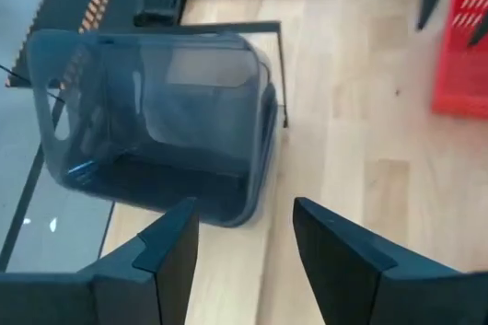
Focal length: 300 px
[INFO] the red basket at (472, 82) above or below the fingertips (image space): above
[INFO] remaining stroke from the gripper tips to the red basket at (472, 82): 10 inches
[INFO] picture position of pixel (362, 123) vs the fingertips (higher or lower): higher
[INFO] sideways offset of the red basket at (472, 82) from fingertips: right: 11 inches
